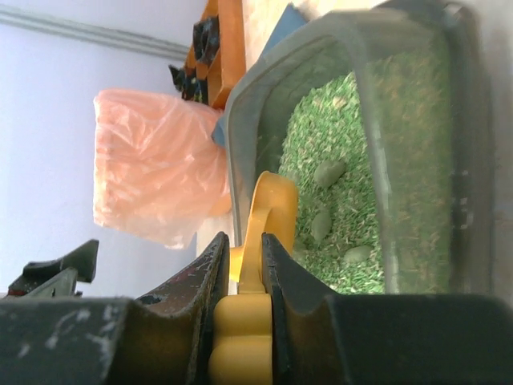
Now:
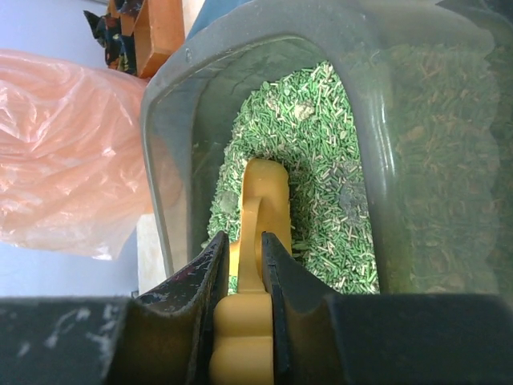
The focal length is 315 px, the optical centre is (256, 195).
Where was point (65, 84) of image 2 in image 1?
[164, 109]
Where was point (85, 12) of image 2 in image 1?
[169, 66]
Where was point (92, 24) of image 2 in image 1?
[173, 74]
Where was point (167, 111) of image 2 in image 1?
[242, 112]
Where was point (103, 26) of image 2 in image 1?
[183, 74]
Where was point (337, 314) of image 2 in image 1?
on the gripper
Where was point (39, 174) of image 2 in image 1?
[141, 172]
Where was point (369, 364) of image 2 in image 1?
on the gripper
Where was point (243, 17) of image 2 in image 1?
[295, 38]
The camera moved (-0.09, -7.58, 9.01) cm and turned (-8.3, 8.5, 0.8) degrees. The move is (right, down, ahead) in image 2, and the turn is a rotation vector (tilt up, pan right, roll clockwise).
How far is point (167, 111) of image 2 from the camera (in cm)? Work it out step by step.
Match in image 1: (242, 112)
Lens distortion: small
Corrected for the turn = (242, 112) rotated by (8.3, -8.5, -0.8) degrees = (191, 59)
Shift in y = 59 − 111 = -52 px
Pixels from centre = 59 − 195 = -136 px
Depth = (focal length × move down − pixels from centre × move ahead) / shift = (315 × (-7.58) − (-136) × 9.01) / (-52) = (-2387.7 − (-1225.36)) / (-52) = -1162.34 / (-52) = 22.4 cm
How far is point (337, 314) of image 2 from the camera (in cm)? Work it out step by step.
Match in image 1: it moves with the camera, so can't triangulate
Estimated depth ≈ 3.8 cm
